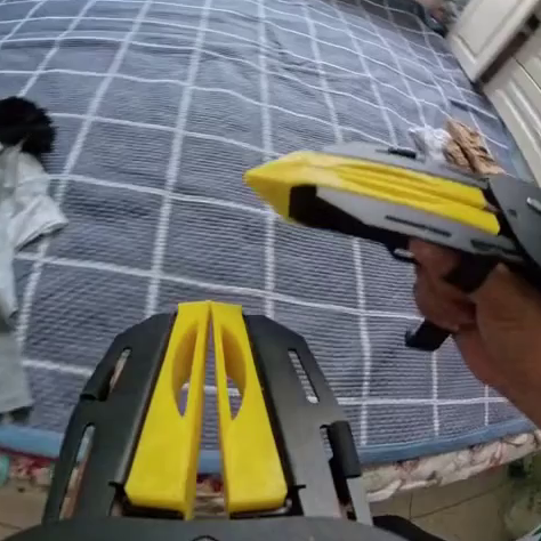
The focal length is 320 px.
Operator: depth from camera for point (322,350)
(A) 10.8 inches
(B) 20.9 inches
(C) 40.5 inches
Robot: B
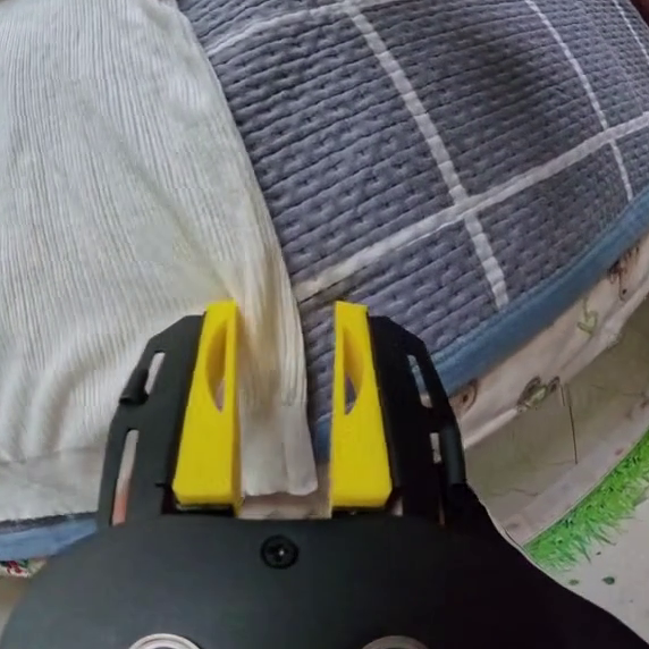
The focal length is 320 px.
Operator: depth from camera for point (120,336)
(A) 6.6 inches
(B) 3.4 inches
Robot: A
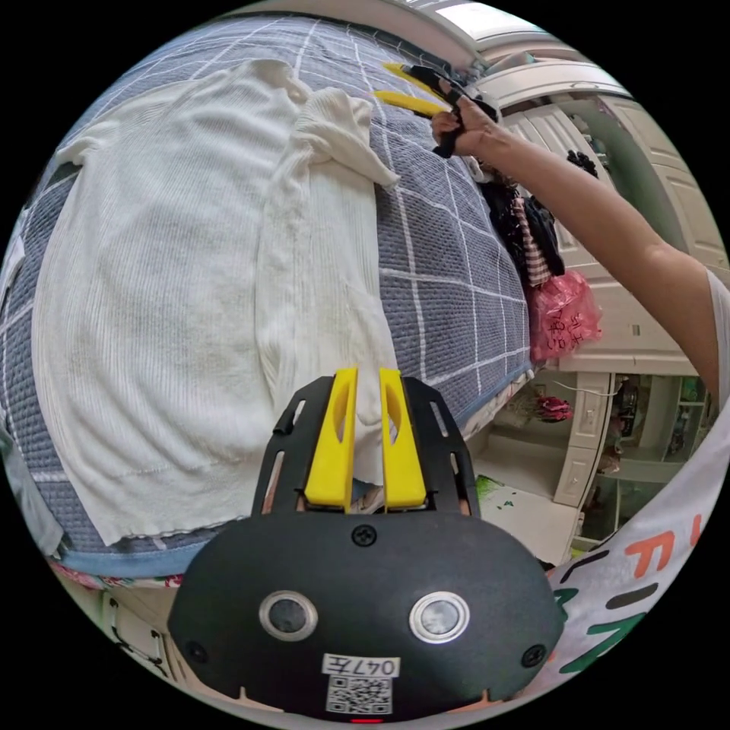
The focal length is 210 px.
Operator: depth from camera for point (417,342)
(A) 11.9 inches
(B) 5.7 inches
Robot: A
